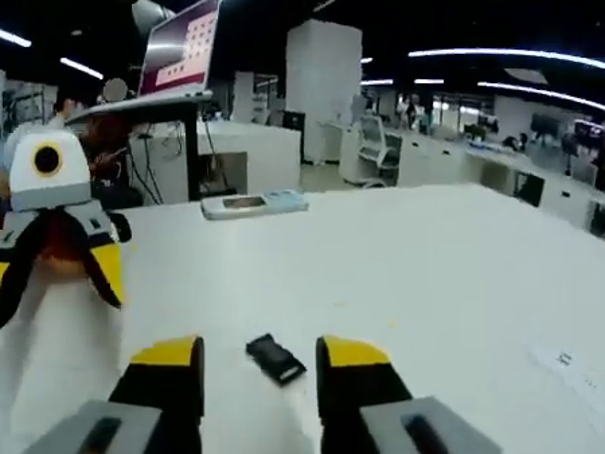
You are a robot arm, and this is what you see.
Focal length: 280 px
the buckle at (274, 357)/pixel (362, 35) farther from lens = pixel (362, 35)
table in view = Yes.
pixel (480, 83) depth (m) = 4.02
